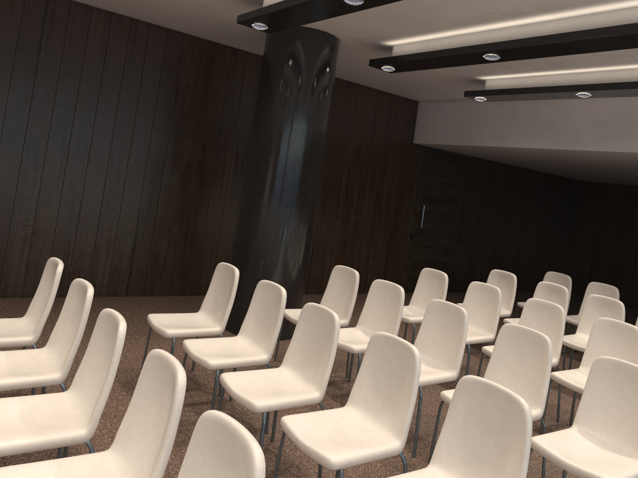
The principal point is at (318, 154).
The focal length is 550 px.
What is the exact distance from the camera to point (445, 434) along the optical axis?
2.39m

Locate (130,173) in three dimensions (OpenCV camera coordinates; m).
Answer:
(-2.15, 0.21, 6.23)

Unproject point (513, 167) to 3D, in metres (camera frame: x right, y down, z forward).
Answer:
(3.77, 0.25, 10.62)

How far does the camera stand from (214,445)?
165 centimetres

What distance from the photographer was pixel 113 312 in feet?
8.34

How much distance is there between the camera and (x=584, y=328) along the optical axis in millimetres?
5496

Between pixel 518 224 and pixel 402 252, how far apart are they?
10.5 feet

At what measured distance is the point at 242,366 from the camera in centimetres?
338

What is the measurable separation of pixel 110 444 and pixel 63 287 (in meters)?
3.21

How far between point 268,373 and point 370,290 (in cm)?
155

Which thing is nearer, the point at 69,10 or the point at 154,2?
the point at 154,2

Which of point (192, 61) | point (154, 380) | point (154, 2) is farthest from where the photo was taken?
point (192, 61)

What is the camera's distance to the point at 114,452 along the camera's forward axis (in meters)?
2.11

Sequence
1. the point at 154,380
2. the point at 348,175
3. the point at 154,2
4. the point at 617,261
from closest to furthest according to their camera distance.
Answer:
1. the point at 154,380
2. the point at 154,2
3. the point at 348,175
4. the point at 617,261

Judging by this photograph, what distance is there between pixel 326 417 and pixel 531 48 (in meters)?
3.17

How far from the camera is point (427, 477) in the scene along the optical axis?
2.29 m

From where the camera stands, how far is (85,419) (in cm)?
235

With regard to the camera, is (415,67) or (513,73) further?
(513,73)

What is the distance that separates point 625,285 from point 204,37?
32.1ft

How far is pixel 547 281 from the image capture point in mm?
7127

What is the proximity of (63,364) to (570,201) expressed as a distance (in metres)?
11.4

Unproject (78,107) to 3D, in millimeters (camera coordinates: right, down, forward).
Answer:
(-2582, -510, 5871)

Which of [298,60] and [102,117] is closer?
[298,60]
